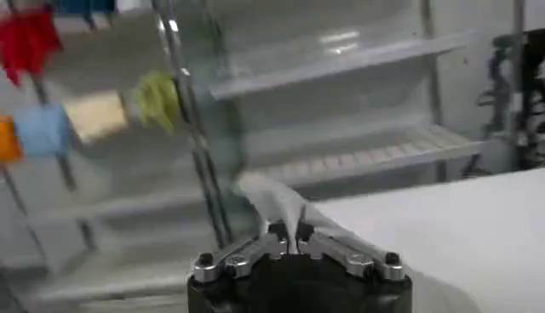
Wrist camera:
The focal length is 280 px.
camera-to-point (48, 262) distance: 1.65 m
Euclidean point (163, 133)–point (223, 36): 0.56 m
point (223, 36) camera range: 1.28 m
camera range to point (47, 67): 1.38 m
